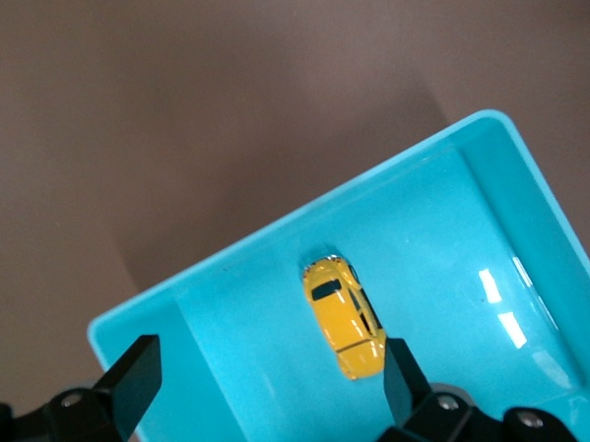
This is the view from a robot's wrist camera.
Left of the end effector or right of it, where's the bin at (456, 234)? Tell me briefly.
Right, no doubt.

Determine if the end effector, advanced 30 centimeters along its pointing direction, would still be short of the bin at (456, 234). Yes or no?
No.

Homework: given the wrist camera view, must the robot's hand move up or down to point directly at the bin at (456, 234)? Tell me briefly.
Should be up.

